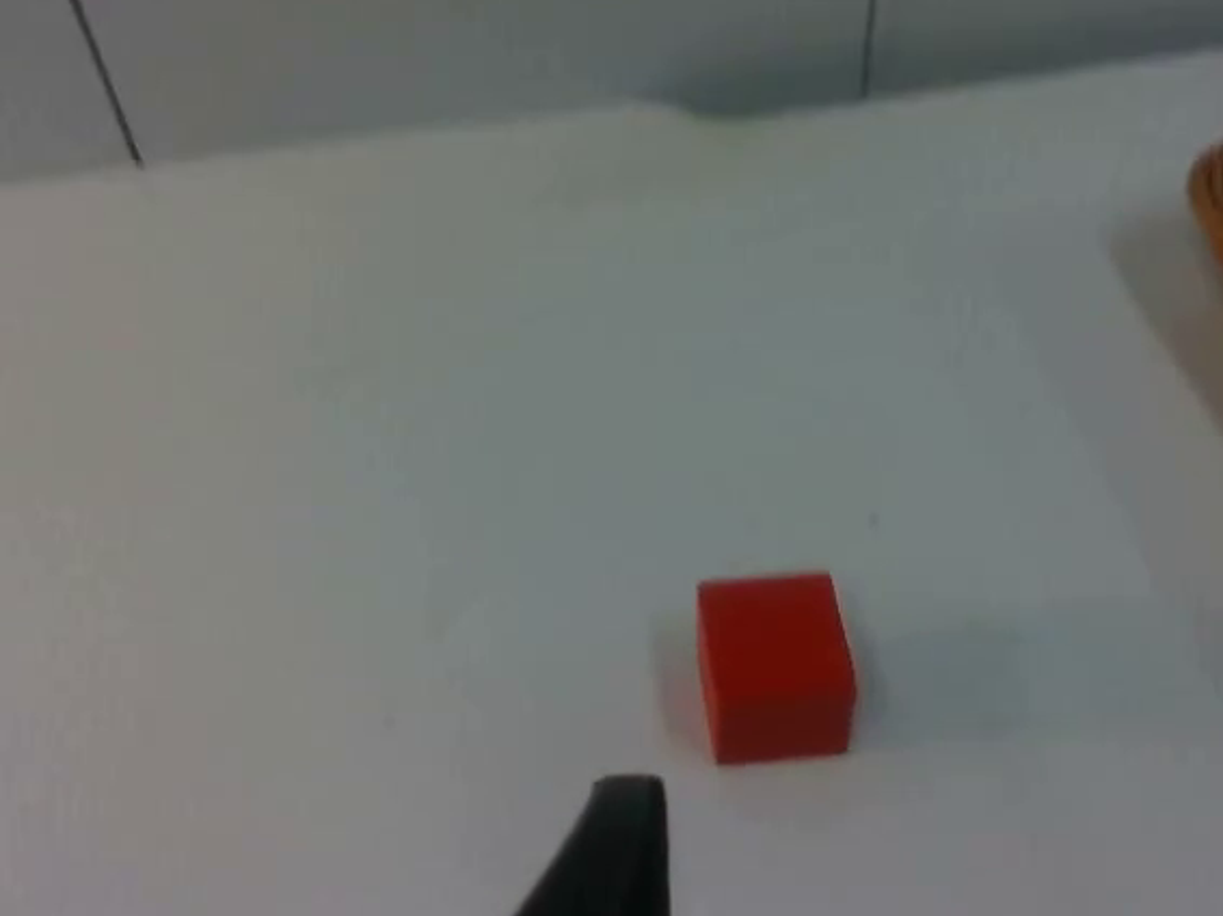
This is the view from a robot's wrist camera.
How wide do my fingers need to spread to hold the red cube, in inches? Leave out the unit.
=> 2.0
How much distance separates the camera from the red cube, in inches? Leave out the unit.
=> 17.9
